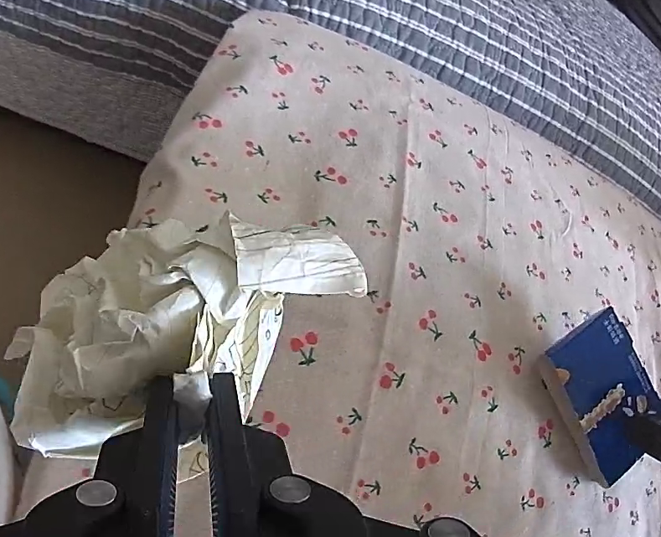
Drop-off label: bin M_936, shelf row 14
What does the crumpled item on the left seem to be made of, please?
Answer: It seems to be made of thin, pale yellowish paper.
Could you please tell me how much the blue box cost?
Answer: Sorry, the photo can't show that.
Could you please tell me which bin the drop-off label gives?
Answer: The drop-off label gives bin M_936.
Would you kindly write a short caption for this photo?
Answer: A black gripper reaches toward a crumpled, pale bundle on a cherry-print cloth, with a blue box off to the right.
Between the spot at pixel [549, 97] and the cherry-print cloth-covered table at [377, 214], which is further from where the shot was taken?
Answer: the spot at pixel [549, 97]
